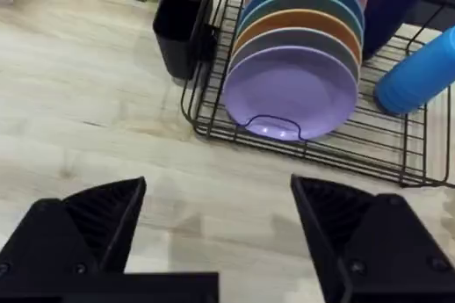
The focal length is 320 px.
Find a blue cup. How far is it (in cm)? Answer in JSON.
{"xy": [429, 70], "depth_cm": 43.3}
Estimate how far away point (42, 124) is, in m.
0.486
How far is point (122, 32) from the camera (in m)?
0.545
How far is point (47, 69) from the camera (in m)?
0.514
